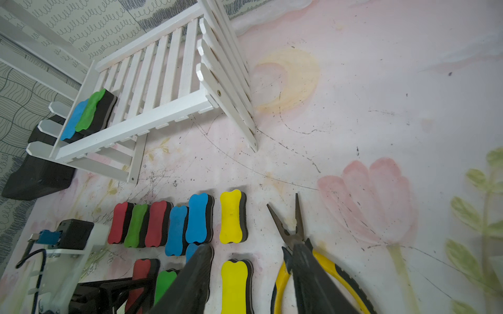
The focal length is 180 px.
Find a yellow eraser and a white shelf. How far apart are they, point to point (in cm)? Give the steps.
Yellow eraser: at (234, 285), depth ≈ 22.5 cm
White shelf: at (141, 120), depth ≈ 22.0 cm
Offset in the image plane ≈ 22.9 cm
Depth offset = 22.5 − 22.0 = 0.5 cm
Total distance = √(offset in the image plane² + depth offset²) = √(22.9² + 0.5²) = 22.9 cm
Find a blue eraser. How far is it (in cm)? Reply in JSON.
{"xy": [71, 122], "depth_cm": 27.8}
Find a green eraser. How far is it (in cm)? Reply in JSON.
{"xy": [89, 111], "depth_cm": 26.3}
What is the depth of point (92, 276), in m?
0.344
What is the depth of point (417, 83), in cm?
25.3
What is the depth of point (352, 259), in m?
0.207
